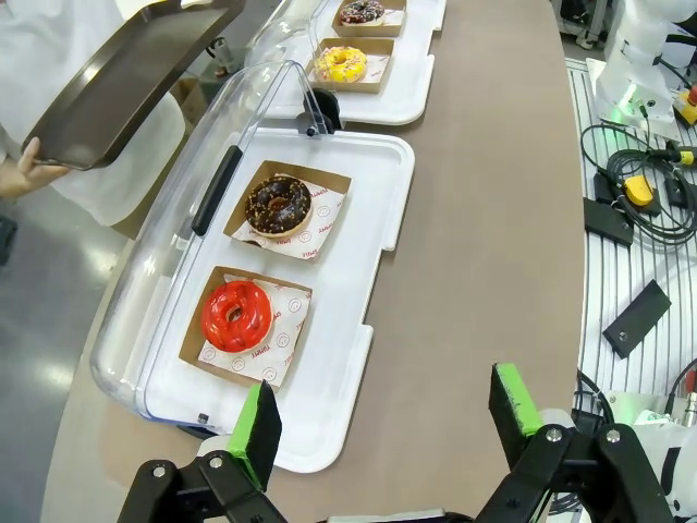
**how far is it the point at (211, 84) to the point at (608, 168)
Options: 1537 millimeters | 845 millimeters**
1537 millimeters

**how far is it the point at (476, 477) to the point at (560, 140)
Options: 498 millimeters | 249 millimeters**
498 millimeters

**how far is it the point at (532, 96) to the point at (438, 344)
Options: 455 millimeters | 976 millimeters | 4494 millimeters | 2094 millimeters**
455 millimeters

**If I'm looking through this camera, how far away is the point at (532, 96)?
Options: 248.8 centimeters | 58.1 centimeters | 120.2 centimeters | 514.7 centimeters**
58.1 centimeters

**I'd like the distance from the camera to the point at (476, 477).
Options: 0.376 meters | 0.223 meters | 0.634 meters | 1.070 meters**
0.376 meters

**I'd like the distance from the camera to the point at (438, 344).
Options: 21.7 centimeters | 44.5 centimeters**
44.5 centimeters

